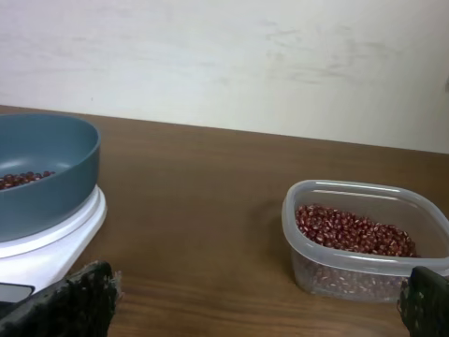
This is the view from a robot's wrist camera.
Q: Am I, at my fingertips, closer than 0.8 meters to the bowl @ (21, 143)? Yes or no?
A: Yes.
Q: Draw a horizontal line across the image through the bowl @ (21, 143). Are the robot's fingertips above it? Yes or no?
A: No.
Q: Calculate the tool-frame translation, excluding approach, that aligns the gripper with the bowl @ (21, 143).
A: 0.282 meters to the left, 0.047 meters down.
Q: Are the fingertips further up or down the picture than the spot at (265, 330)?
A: Up.
